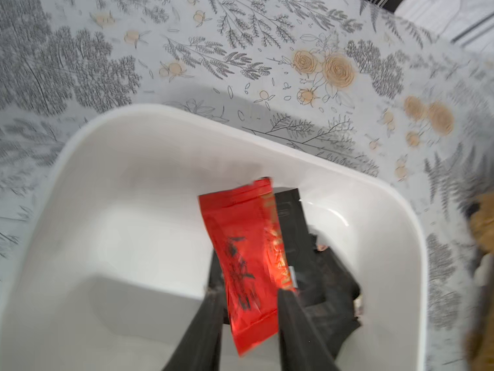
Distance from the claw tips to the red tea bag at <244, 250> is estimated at 2.4in.
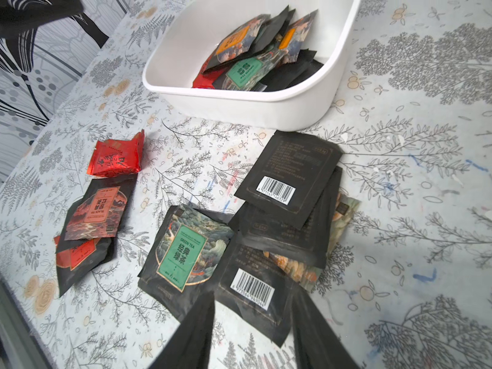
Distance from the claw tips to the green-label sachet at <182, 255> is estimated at 5.2in.
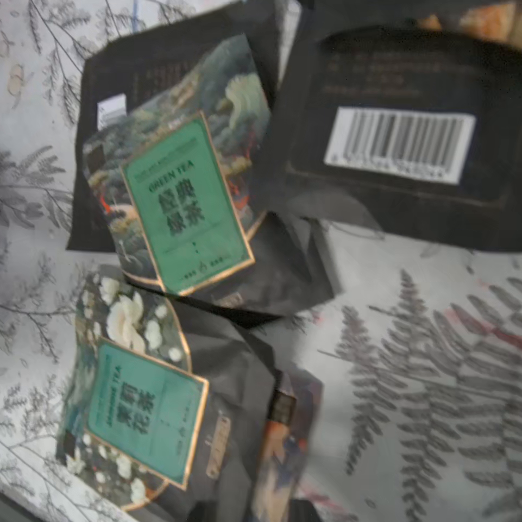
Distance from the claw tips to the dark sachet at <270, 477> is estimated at 1.2in.
